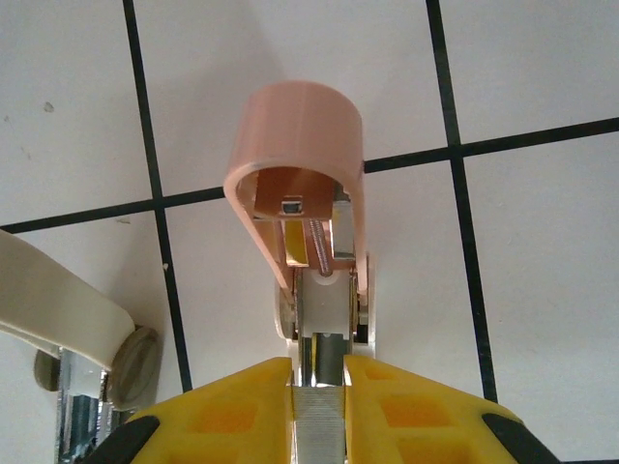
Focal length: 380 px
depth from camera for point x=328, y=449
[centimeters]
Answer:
about 9.2 centimetres
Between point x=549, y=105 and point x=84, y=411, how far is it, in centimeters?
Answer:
about 17.2 centimetres
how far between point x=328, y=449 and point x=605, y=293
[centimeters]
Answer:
about 9.3 centimetres
